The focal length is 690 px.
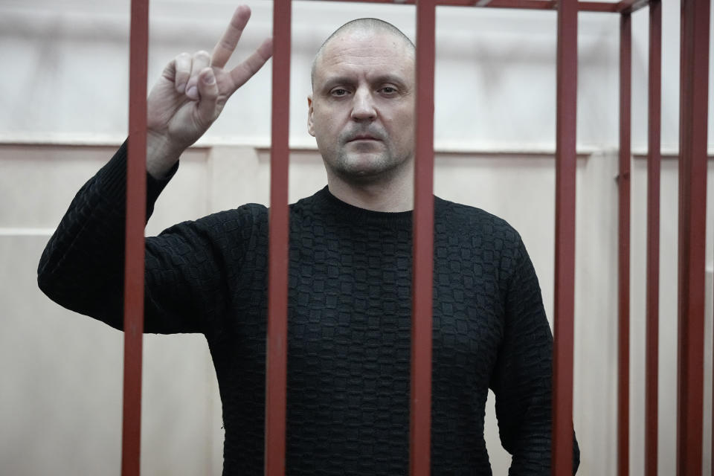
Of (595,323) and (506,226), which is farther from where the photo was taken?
(595,323)

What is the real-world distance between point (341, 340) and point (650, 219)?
58cm

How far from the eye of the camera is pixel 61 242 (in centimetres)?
75

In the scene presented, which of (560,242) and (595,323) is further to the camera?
(595,323)

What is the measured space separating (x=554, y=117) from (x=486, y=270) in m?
0.97

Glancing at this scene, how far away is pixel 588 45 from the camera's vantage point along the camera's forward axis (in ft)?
6.06

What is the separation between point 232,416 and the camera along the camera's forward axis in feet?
3.42

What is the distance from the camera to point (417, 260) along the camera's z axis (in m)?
0.55

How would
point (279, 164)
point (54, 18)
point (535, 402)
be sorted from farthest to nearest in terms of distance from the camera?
point (54, 18)
point (535, 402)
point (279, 164)

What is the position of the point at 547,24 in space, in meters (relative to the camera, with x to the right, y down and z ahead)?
(0.51, -0.56, 1.84)

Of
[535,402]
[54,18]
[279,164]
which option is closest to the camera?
[279,164]

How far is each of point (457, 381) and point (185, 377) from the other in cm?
95

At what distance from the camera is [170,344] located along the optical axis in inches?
68.2

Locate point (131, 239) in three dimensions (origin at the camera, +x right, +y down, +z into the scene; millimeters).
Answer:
(-174, 1, 533)

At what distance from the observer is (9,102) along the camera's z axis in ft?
5.52

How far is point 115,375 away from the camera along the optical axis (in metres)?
1.71

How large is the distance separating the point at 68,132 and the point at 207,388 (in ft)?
2.35

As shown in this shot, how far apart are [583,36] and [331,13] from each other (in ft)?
2.20

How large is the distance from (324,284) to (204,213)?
31.2 inches

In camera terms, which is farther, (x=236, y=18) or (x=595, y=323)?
(x=595, y=323)

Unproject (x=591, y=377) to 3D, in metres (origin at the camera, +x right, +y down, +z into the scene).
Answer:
(0.63, 0.38, 1.87)

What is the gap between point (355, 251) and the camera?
1.07m

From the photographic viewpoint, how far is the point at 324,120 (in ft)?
3.62
